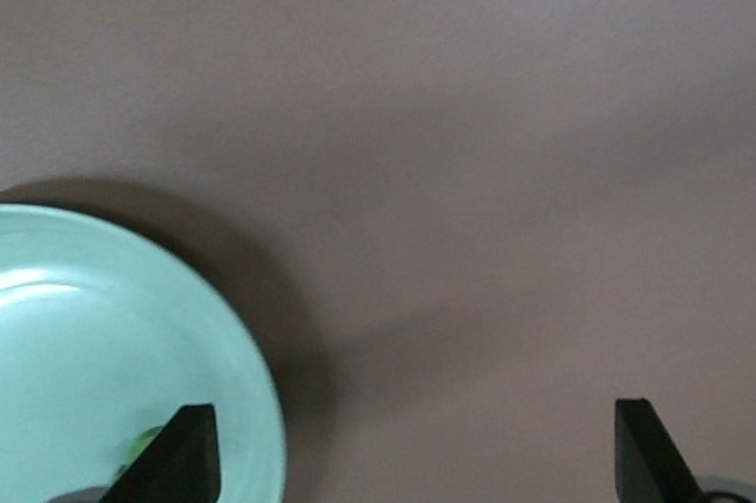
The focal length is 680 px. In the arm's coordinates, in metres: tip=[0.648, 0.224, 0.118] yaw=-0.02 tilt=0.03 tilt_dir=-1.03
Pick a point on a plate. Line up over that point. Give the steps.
Plate: pixel (60, 335)
Where the gripper would land: (429, 264)
Offset right in the image ≈ -0.153 m
Offset up in the image ≈ -0.025 m
Image right, in the arm's axes = (cos(yaw), sin(yaw)) = (cos(-0.02), sin(-0.02)) = (1.000, -0.020)
Image up, in the arm's axes = (-sin(yaw), cos(yaw)) = (0.020, 1.000)
Move = offset right * image right + offset up * image up = -0.153 * (1.000, -0.020) + (-0.025) * (0.020, 1.000) = (-0.153, -0.022) m
Goal = tip + move = (0.648, 0.224) + (-0.153, -0.022) = (0.495, 0.202) m
Distance to move = sqrt((-0.153)^2 + (-0.022)^2) = 0.155 m
Already lined up (within 0.02 m)? 0.155 >= 0.02, so no
